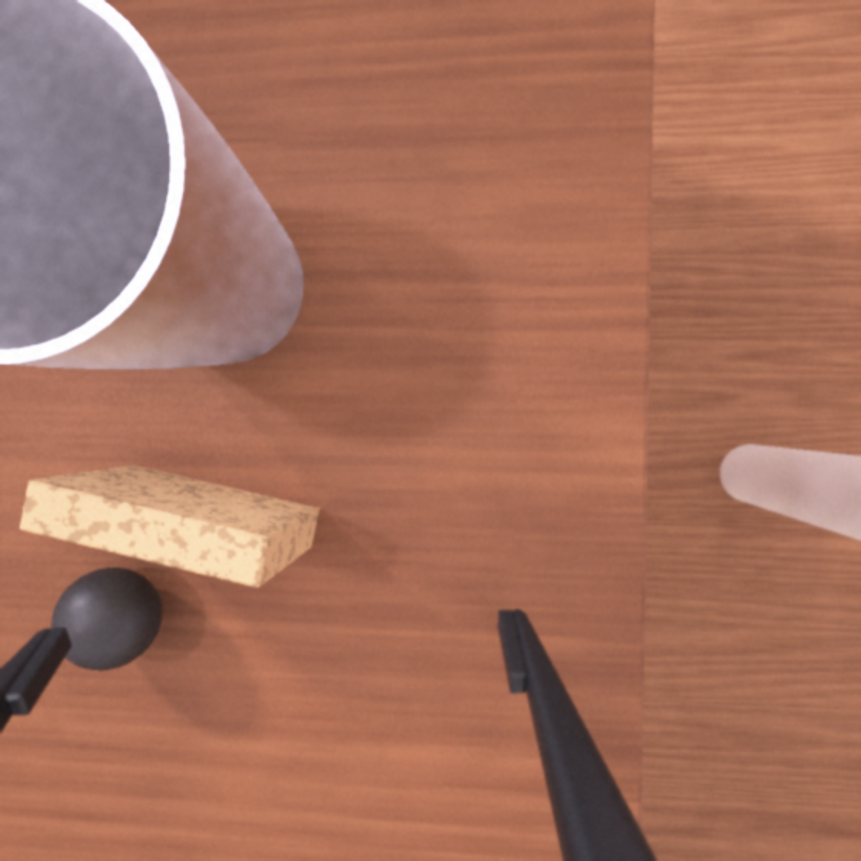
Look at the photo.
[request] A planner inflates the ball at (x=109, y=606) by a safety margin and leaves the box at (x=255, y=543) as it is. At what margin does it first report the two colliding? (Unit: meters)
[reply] 0.02
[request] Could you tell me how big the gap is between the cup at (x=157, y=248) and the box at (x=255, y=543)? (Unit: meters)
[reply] 0.04
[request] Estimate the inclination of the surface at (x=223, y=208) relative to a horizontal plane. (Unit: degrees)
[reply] 87
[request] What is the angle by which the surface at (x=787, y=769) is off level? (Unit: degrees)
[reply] 0
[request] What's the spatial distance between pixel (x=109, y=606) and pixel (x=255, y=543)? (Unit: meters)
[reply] 0.07
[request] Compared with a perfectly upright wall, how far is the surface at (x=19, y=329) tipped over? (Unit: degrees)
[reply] 4
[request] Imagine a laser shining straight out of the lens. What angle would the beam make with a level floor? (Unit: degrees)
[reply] 85
